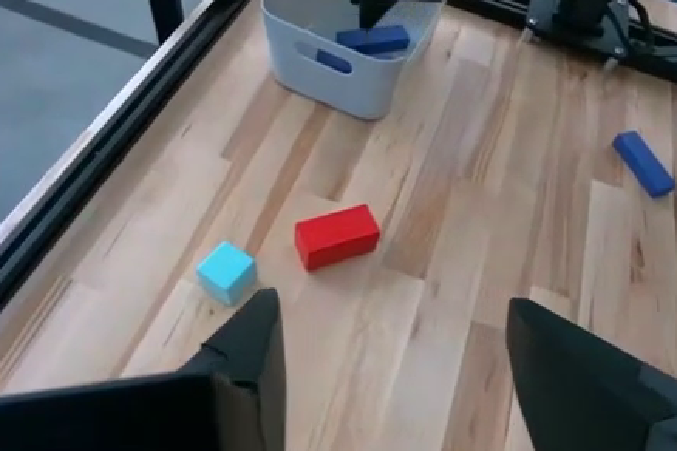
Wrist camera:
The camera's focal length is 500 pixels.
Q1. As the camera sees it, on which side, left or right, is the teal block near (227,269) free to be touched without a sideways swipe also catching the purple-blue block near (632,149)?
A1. Left.

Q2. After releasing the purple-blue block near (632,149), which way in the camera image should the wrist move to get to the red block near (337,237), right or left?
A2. Left.

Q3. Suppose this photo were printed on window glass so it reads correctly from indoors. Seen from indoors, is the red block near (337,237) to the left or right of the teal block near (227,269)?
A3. Right.

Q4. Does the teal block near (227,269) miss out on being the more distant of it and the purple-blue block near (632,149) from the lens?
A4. Yes.

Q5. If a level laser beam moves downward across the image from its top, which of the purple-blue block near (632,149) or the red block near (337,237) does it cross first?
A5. The purple-blue block.

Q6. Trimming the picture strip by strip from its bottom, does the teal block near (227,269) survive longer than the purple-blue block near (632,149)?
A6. No.

